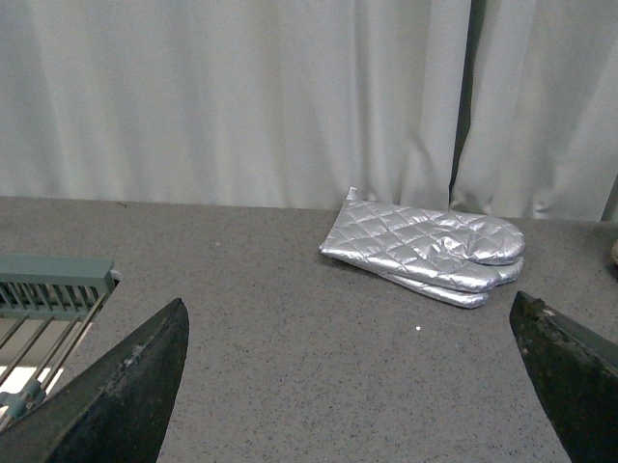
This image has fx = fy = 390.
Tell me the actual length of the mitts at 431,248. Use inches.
Estimated 10.0 in.
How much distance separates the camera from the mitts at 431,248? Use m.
It's 0.510 m away.
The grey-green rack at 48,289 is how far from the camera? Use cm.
48.9 cm.
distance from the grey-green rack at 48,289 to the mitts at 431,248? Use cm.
About 49.8 cm, straight-line.
